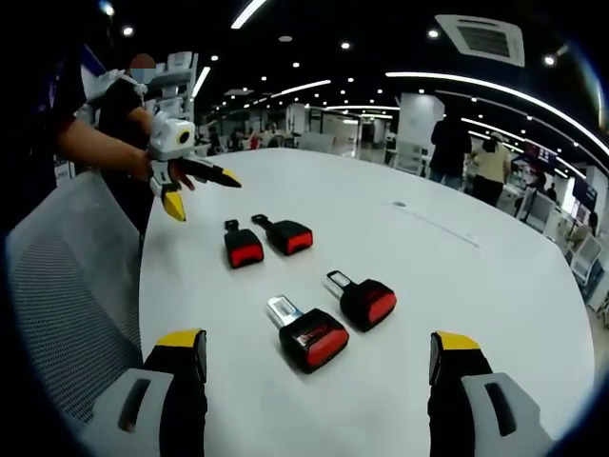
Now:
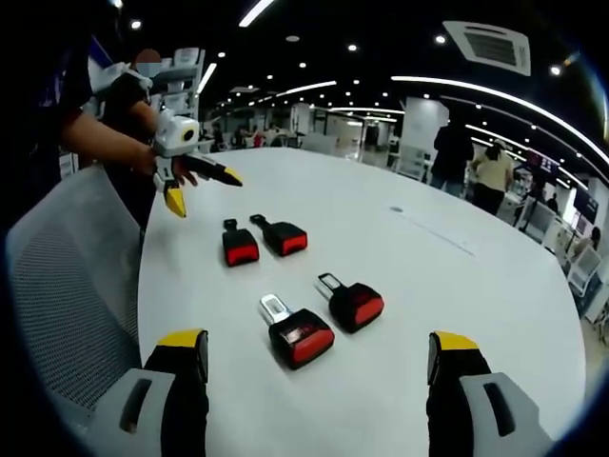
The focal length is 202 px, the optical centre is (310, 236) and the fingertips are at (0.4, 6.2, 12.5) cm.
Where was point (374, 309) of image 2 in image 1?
[387, 306]
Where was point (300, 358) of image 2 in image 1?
[314, 361]
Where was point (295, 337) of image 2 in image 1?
[309, 339]
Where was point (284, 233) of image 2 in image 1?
[287, 232]
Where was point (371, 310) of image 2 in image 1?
[384, 307]
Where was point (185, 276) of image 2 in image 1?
[186, 280]
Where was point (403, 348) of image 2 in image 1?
[417, 344]
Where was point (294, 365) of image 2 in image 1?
[308, 368]
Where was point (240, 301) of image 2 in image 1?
[246, 303]
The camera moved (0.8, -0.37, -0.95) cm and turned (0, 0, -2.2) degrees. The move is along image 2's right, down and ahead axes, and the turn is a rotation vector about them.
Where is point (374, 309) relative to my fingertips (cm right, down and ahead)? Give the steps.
Same point in image 1: (387, 306)
Lens distortion: too large to triangulate
Depth by eye ≈ 20.3 cm
Right of the camera ≈ 7.0 cm
Down from the camera ≈ 8.0 cm
From the fingertips = (right, down, depth) - fingertips = (7.0, 8.0, 20.3) - (0.4, 6.2, 12.5) = (6.6, 1.8, 7.8) cm
Would closing now pinch that exact spot? no
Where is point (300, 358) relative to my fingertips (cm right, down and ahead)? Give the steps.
Same point in image 1: (314, 361)
Lens distortion: too large to triangulate
Depth by eye ≈ 15.2 cm
Right of the camera ≈ -0.9 cm
Down from the camera ≈ 10.5 cm
From the fingertips = (right, down, depth) - fingertips = (-0.9, 10.5, 15.2) - (0.4, 6.2, 12.5) = (-1.3, 4.3, 2.7) cm
Would closing now pinch that exact spot? no
